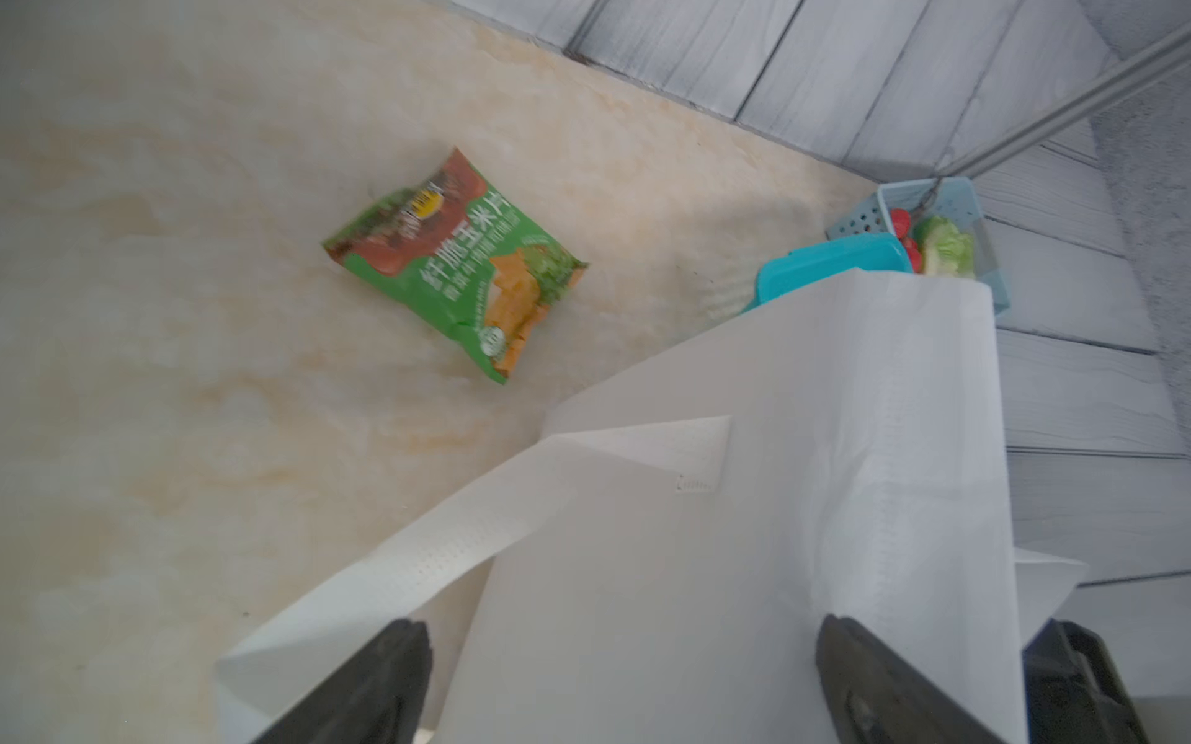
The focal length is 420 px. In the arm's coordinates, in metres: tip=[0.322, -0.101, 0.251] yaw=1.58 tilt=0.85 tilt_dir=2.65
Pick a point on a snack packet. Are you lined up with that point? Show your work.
Snack packet: pixel (444, 246)
Going straight down, the gripper lands at: (451, 547)
Error right in the picture ≈ -0.028 m
Error up in the picture ≈ 0.195 m
Picture right, in the arm's axes = (cos(yaw), sin(yaw)) = (cos(1.58), sin(1.58)) = (-0.009, 1.000)
Picture up, in the arm's axes = (-sin(yaw), cos(yaw)) = (-1.000, -0.009)
Move = error right * picture right + error up * picture up = -0.028 * (-0.009, 1.000) + 0.195 * (-1.000, -0.009) = (-0.195, -0.030) m
Target = tip + move = (0.322, -0.101) + (-0.195, -0.030) = (0.127, -0.131) m
Length of the move = sqrt((-0.195)^2 + (-0.030)^2) = 0.197 m
Lined up (within 0.02 m)? 0.197 >= 0.02, so no
